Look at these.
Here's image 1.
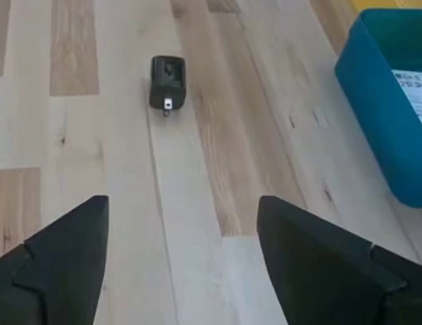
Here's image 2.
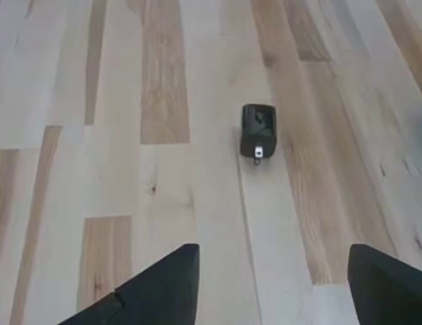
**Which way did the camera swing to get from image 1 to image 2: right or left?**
Left

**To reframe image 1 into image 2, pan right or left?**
Left

